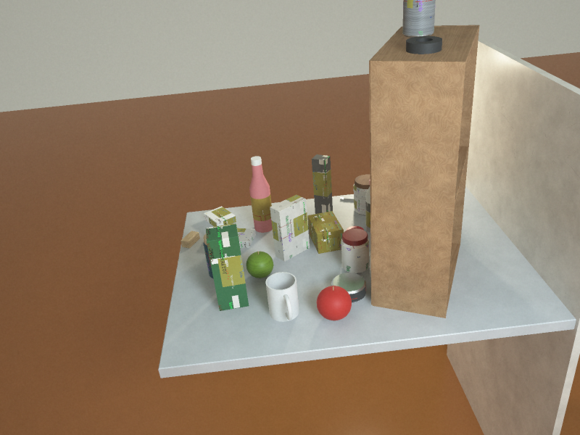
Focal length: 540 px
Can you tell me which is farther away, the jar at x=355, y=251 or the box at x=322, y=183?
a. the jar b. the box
b
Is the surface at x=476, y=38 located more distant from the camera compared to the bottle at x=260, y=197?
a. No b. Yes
a
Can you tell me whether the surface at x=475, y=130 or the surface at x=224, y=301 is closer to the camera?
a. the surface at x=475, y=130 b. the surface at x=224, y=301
b
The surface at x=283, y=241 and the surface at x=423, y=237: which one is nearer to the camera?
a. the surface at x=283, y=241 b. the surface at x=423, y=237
b
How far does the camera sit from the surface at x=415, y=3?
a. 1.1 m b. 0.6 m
a
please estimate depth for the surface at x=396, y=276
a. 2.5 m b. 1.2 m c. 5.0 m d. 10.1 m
b
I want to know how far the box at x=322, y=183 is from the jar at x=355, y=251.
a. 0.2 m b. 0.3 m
b
